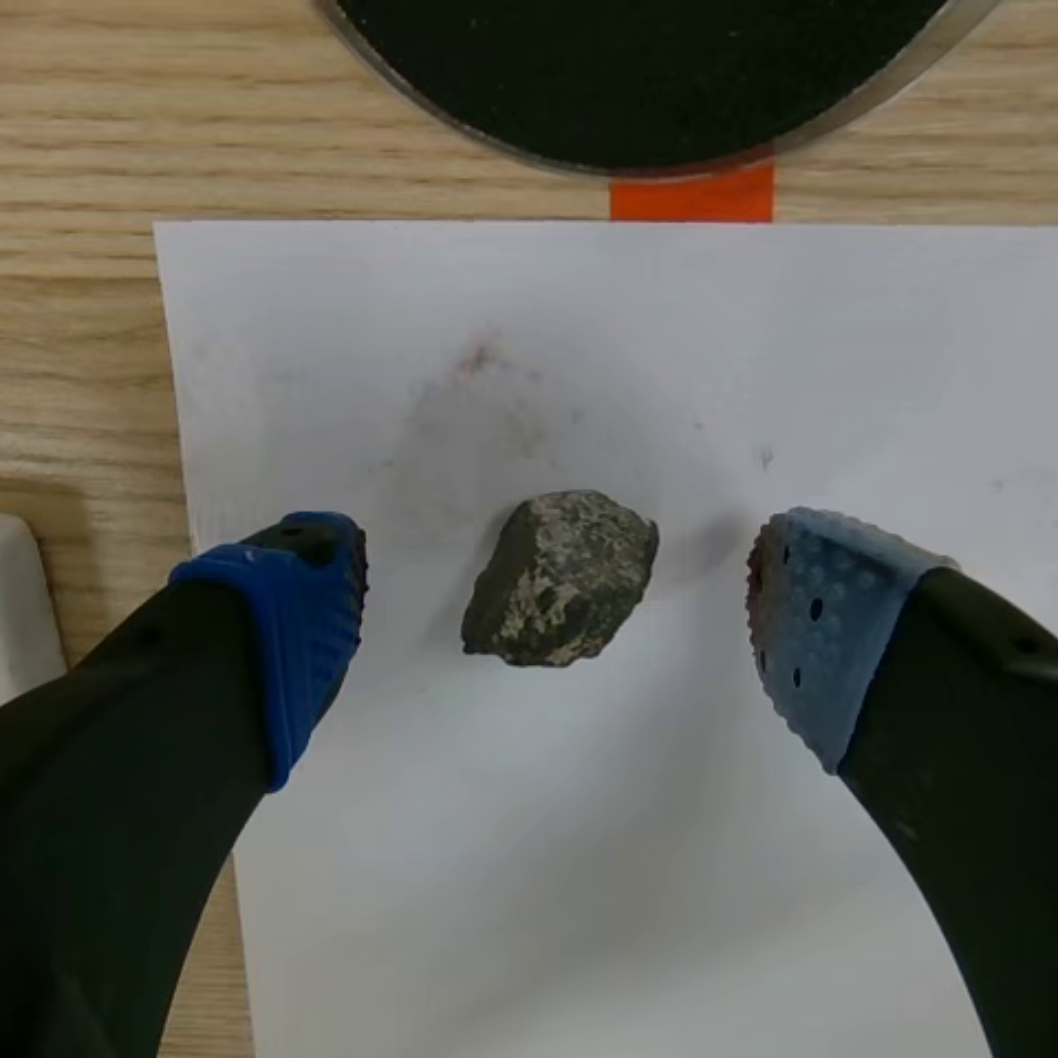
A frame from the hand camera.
Question: How wide do my fingers need to spread to hold the grey stone at (565, 578) (inches)?
Answer: 0.7 inches

Question: What's the range from the camera to the grey stone at (565, 578) (inches)?
Answer: 4.1 inches

Question: What distance is the black powder dish at (594, 87) from the camera at (inches)?
Answer: 3.9 inches

